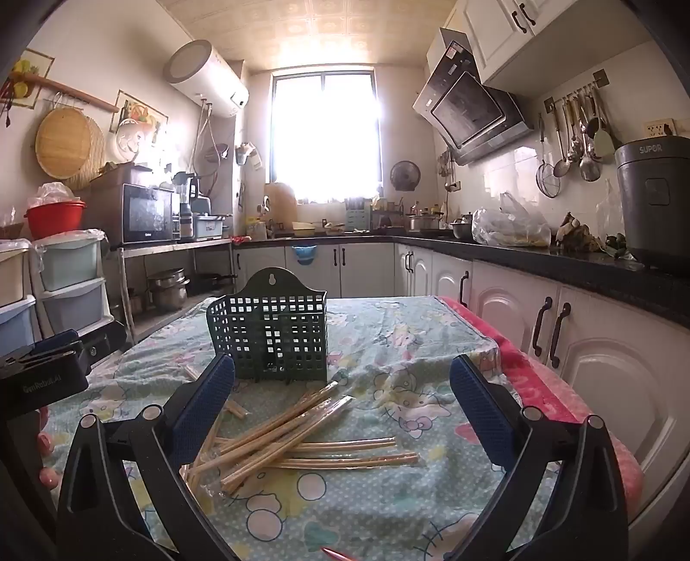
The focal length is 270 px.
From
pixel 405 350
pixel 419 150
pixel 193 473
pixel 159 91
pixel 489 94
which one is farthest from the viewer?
pixel 419 150

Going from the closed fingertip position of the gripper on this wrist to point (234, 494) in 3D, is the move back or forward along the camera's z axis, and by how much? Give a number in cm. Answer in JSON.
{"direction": "forward", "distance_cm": 3.3}

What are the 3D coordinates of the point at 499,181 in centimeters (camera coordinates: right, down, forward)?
(94.2, -61.7, 130.8)

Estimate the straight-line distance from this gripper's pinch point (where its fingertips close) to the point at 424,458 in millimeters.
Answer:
173

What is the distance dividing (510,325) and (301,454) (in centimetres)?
56.0

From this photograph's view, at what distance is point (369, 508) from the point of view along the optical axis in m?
0.155

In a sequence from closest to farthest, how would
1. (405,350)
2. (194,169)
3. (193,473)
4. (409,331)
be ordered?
1. (193,473)
2. (405,350)
3. (409,331)
4. (194,169)

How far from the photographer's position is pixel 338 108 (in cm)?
236.8

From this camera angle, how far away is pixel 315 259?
77.50 inches

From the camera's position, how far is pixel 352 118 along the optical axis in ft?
7.819

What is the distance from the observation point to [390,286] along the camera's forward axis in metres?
2.012

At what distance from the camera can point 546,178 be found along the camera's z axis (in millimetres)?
854

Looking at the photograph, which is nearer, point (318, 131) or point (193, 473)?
point (193, 473)

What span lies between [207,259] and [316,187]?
1.252 metres

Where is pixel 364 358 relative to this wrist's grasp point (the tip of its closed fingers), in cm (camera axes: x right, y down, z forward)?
(3.4, 8.8, 30.2)

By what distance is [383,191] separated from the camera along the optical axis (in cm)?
239.9

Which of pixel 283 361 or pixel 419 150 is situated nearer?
pixel 283 361

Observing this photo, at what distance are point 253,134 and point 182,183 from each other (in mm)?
1345

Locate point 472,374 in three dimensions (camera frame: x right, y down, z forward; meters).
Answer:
(0.049, 0.034, 0.087)

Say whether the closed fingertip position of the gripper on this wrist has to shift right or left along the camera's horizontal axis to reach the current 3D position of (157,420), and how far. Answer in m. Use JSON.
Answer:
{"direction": "left", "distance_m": 0.056}

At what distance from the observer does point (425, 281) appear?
4.165 feet

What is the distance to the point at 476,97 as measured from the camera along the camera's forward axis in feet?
3.401

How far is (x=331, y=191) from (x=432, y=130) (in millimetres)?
1232

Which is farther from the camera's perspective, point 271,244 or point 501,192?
point 271,244

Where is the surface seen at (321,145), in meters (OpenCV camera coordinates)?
(-0.220, -1.412, 2.434)

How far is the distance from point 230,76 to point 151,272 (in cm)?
161.6

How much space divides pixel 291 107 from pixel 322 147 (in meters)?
0.631
